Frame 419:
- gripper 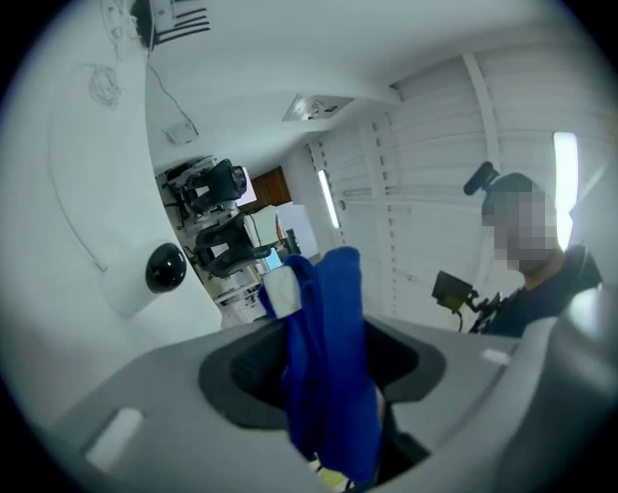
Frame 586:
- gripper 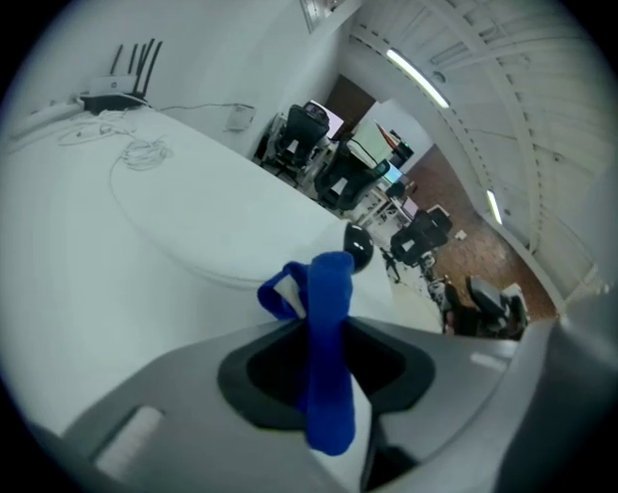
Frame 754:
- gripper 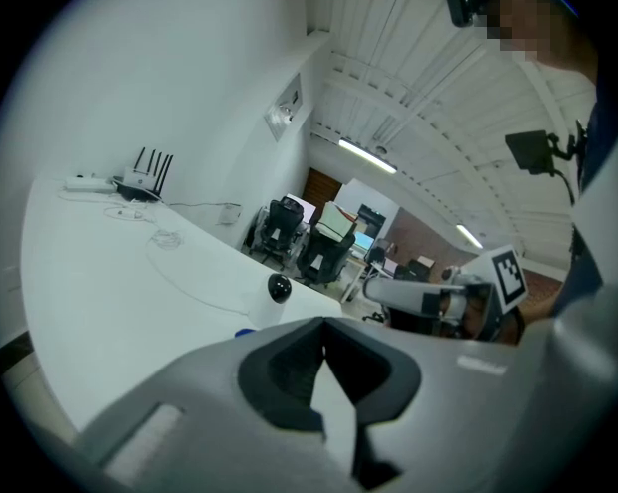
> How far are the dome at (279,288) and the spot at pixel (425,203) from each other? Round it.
~4.5 m
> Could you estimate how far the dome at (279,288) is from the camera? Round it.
~0.3 m
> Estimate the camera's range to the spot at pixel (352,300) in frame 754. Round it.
~2.5 m
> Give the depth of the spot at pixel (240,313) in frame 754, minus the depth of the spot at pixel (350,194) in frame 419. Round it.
-2.6 m
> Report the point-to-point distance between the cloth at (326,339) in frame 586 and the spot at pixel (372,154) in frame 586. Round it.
~1.3 m
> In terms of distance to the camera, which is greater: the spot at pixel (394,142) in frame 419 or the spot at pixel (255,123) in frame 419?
the spot at pixel (394,142) in frame 419
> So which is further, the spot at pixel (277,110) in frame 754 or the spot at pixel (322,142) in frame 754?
the spot at pixel (322,142) in frame 754
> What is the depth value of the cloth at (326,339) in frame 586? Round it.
~0.1 m
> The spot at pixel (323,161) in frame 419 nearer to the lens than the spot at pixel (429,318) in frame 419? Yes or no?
no
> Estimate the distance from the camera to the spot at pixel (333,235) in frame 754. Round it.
~1.5 m
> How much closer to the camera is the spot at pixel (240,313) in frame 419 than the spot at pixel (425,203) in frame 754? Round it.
0.7 m
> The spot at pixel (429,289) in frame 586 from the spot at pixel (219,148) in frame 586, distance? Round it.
~3.8 m
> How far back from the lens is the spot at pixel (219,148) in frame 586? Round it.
~0.3 m
